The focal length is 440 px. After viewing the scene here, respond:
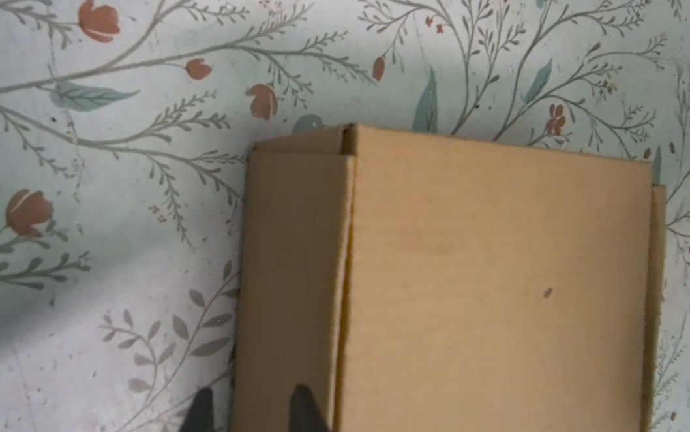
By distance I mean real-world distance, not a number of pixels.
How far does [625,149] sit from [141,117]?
27.5 centimetres

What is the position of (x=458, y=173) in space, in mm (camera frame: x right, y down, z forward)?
(28, -11, 123)

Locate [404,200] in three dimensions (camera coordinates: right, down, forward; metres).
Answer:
(0.013, -0.004, 0.112)

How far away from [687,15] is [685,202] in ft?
0.37

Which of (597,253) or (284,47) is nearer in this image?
(284,47)

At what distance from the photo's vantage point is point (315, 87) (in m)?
0.15

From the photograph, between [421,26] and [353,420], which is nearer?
[353,420]

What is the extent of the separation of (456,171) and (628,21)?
0.729 feet

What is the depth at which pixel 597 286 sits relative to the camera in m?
0.17

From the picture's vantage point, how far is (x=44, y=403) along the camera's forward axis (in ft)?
0.37

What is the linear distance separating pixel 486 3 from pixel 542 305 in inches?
4.89

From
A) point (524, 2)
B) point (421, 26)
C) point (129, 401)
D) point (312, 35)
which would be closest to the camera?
point (129, 401)

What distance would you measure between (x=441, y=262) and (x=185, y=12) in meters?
0.10

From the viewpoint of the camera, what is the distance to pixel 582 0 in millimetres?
249

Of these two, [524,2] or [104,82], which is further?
[524,2]

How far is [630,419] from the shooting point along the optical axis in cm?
18.8

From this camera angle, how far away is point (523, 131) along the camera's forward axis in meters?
0.23

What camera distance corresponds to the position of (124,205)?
0.12 metres

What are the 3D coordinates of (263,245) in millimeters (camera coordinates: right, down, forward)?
(-25, 8, 131)

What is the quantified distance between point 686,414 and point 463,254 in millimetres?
332

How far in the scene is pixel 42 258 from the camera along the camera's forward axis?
10.6cm

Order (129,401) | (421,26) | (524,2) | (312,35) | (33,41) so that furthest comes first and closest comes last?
(524,2) → (421,26) → (312,35) → (129,401) → (33,41)

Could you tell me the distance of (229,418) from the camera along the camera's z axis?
150mm
